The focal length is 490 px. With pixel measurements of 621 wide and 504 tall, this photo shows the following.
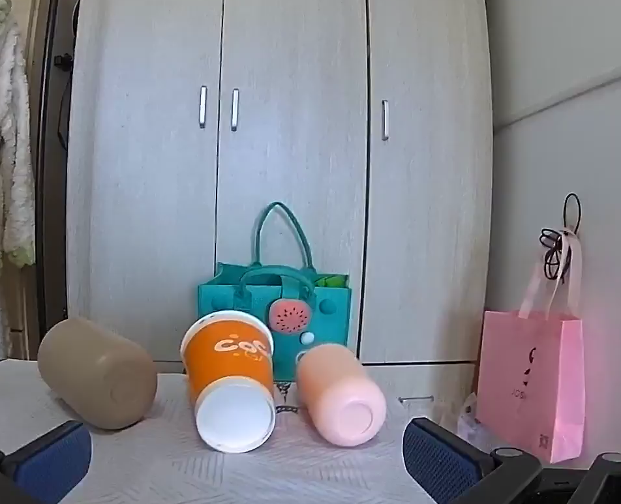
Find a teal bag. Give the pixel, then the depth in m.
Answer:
(272, 303), 0.903 m

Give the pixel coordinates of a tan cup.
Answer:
(100,373)

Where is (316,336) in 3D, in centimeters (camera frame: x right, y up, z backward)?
(1.2, -16.4, -93.9)

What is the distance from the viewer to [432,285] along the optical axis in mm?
1203

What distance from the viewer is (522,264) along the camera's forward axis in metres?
1.089

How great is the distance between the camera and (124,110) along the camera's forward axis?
1030 millimetres

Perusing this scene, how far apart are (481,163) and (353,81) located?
386 mm

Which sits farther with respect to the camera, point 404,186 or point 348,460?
point 404,186

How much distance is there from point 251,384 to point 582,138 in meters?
0.851

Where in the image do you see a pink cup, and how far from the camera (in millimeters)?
(341, 395), 357 millimeters

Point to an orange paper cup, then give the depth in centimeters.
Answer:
(233, 382), 33.6 centimeters

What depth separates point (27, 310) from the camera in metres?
1.142

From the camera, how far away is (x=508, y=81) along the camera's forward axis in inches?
45.48

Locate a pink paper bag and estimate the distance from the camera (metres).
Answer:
(533, 375), 0.854 metres

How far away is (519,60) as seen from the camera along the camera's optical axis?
42.91 inches

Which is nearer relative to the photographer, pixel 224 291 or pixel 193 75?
pixel 224 291

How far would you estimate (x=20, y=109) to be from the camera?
0.920m

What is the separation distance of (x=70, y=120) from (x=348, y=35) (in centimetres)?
68.8

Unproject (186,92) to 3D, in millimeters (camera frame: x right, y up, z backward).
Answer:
(-273, 374, -1054)

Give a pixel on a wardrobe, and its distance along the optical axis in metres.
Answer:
(279, 120), 1.099 metres

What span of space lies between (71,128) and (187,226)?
36.5 centimetres

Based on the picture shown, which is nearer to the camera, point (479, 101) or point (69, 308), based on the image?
point (69, 308)

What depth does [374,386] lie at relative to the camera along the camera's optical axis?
0.366 metres
